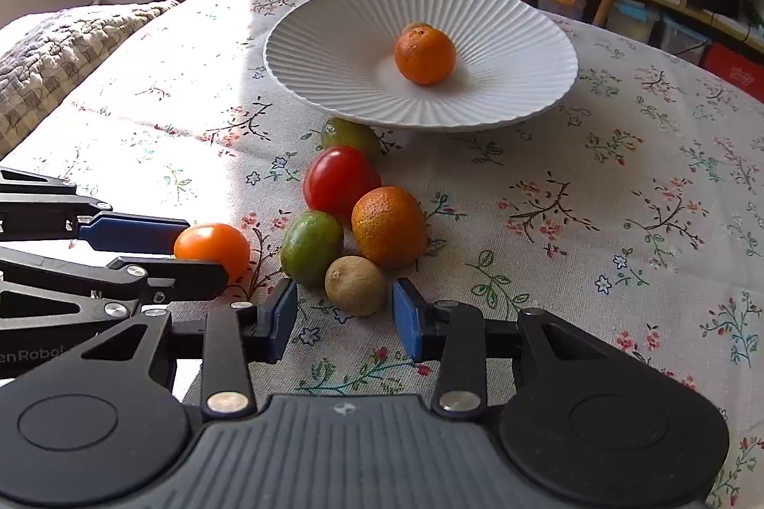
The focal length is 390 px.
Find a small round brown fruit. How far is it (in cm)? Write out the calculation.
Location: (356, 285)
Edges: (356, 256), (356, 315)
Size in the image = 315 − 256 = 59 px
True size ≈ 2.5 cm
Distance = focal length × true size ÷ size in the image = 390 × 2.5 ÷ 59 = 16.5 cm
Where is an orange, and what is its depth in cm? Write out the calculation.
Location: (388, 224)
Edges: (376, 189), (401, 266)
Size in the image = √((401 − 376)² + (266 − 189)²) = 81 px
True size ≈ 3.5 cm
Distance = focal length × true size ÷ size in the image = 390 × 3.5 ÷ 81 = 16.9 cm
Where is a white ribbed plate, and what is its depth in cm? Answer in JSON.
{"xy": [330, 52], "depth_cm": 27.3}
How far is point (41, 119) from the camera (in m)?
0.343
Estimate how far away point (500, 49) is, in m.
0.260
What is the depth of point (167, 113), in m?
0.285
